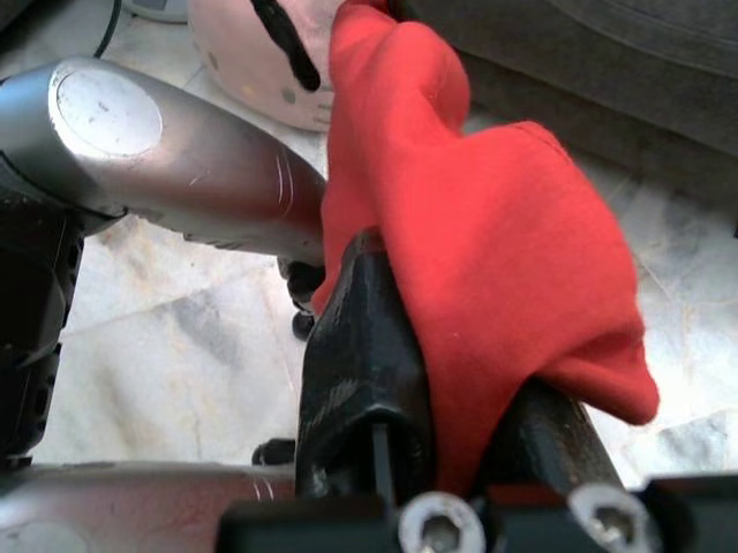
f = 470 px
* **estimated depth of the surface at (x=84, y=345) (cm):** 86.1
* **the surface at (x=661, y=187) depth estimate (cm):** 92.3
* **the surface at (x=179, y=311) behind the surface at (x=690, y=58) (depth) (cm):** 32.7
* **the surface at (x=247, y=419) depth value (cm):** 75.9
